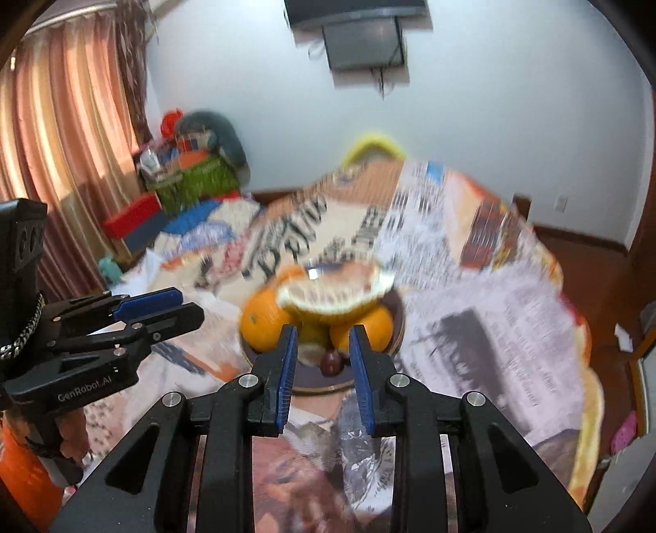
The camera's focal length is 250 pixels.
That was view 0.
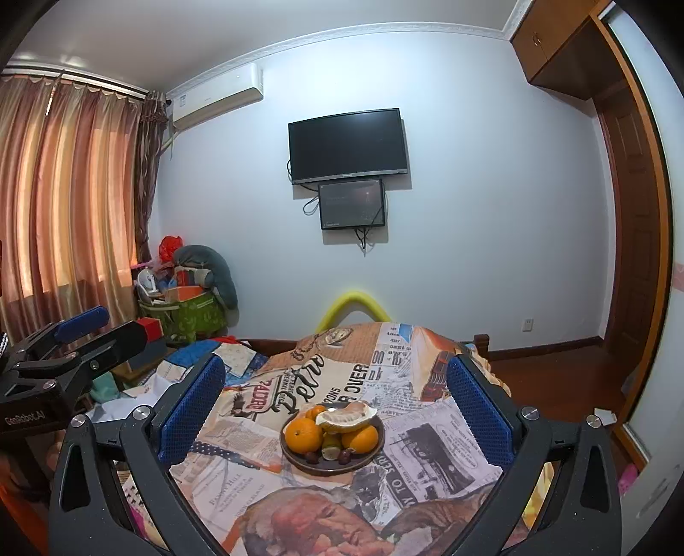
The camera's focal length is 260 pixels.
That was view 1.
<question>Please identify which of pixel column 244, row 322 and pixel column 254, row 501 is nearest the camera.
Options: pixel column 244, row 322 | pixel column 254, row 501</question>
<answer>pixel column 254, row 501</answer>
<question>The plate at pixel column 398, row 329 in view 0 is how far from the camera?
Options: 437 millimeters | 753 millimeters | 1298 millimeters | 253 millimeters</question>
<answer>253 millimeters</answer>
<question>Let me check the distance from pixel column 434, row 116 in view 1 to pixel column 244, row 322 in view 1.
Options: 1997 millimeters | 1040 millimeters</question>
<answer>1997 millimeters</answer>
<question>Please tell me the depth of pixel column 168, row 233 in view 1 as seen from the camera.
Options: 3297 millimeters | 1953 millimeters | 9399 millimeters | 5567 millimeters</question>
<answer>1953 millimeters</answer>
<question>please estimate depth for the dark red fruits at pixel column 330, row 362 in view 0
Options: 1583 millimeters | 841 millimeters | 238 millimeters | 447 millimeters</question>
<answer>238 millimeters</answer>
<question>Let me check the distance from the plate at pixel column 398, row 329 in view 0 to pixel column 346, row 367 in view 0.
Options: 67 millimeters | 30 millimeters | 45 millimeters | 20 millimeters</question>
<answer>67 millimeters</answer>
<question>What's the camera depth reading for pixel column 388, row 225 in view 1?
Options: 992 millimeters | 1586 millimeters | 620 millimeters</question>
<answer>1586 millimeters</answer>
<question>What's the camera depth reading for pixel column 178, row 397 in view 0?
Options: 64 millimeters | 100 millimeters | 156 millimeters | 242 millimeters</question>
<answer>64 millimeters</answer>
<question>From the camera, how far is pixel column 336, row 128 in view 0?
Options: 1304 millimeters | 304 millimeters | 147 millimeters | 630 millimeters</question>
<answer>1304 millimeters</answer>
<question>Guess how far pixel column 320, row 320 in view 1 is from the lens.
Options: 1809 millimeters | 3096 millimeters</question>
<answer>1809 millimeters</answer>
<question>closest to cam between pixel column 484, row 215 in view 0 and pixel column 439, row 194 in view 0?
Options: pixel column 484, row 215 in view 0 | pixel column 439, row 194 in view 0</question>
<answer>pixel column 484, row 215 in view 0</answer>
